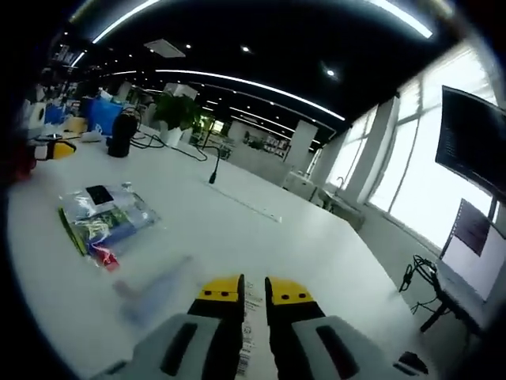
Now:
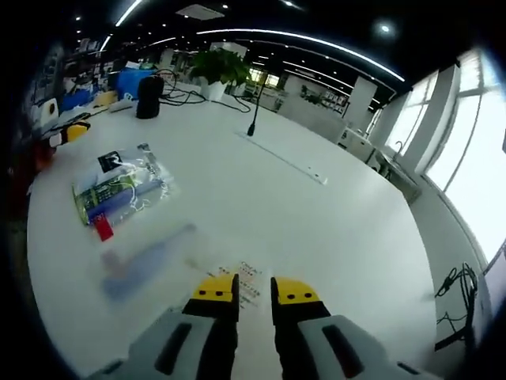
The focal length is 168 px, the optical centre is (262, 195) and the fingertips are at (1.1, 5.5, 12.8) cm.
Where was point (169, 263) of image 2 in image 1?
[177, 290]
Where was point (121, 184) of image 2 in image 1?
[115, 219]
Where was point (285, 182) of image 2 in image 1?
[251, 222]
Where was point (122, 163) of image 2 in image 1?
[112, 198]
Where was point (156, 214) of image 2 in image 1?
[153, 249]
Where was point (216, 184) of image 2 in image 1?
[198, 225]
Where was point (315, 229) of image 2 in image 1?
[284, 256]
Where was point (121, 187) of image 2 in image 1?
[116, 221]
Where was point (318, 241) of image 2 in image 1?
[288, 263]
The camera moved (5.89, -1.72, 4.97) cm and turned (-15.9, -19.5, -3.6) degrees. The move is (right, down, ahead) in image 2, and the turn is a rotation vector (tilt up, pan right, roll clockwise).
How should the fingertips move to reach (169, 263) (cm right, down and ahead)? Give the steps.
Same point in image 1: (177, 290)
Lens distortion: large, but it has little effect on this depth
Without the rotation = (177, 290) rotated by (15.9, 19.5, 3.6) degrees = (242, 227)
Disparity in x = 242 - 169 = 73 px
Pixels from centre = 242 - 262 = -20 px
Depth = (focal length * move right - pixels from centre * move ahead) / disparity = (168 * 5.89 - (-20) * 4.97) / 73 = (989.52 - (-99.4)) / 73 = 1088.92 / 73 = 14.9 cm
Right of the camera ≈ -9.9 cm
Down from the camera ≈ 7.3 cm
From the fingertips = (right, down, depth) - fingertips = (-9.9, 7.3, 14.9) - (1.1, 5.5, 12.8) = (-11.0, 1.8, 2.1) cm
Between the fingers? no
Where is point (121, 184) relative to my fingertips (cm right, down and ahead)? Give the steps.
Same point in image 1: (115, 219)
Lens distortion: large, but it has little effect on this depth
Without the rotation = (115, 219) rotated by (15.9, 19.5, 3.6) degrees = (195, 166)
Disparity in x = 195 - 121 = 74 px
Pixels from centre = 195 - 262 = -67 px
Depth = (focal length * move right - pixels from centre * move ahead) / disparity = (168 * 5.89 - (-67) * 4.97) / 74 = (989.52 - (-332.99)) / 74 = 1322.51 / 74 = 17.9 cm
Right of the camera ≈ -20.5 cm
Down from the camera ≈ -1.5 cm
From the fingertips = (right, down, depth) - fingertips = (-20.5, -1.5, 17.9) - (1.1, 5.5, 12.8) = (-21.6, -7.0, 5.1) cm
Between the fingers? no
